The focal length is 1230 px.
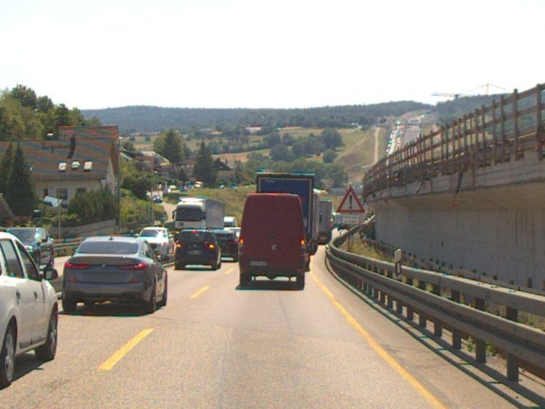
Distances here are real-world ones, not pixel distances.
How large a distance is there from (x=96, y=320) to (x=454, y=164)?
21.9 metres

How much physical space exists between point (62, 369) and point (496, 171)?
22.6 metres

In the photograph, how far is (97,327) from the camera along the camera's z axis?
1955 centimetres

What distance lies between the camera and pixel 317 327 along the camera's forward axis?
20654mm

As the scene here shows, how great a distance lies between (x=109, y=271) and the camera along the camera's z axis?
22.7 metres

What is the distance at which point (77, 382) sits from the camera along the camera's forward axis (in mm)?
12584

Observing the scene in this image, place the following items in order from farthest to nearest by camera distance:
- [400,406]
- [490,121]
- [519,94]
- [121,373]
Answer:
[490,121]
[519,94]
[121,373]
[400,406]

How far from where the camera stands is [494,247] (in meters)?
40.3

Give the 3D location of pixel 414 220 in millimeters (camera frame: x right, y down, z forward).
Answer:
(7499, 841, 64884)

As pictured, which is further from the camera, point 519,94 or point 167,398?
point 519,94

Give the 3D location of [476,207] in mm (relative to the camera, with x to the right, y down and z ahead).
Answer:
(7097, 87, 42923)

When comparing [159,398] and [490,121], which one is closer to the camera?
[159,398]

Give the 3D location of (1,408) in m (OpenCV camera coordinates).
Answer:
(-2.37, 1.70, 10.65)

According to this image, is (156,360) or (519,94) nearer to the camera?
(156,360)

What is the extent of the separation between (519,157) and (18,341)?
20.6 m

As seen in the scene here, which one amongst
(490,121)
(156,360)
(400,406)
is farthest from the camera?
(490,121)

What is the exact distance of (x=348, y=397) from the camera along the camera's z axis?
38.3 feet

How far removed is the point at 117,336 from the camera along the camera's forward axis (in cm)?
1815

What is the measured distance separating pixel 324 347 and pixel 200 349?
5.98 ft

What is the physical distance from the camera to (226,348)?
658 inches

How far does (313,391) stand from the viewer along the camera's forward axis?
12.0m

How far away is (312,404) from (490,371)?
3.90 metres

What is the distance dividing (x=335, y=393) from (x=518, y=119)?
66.0ft
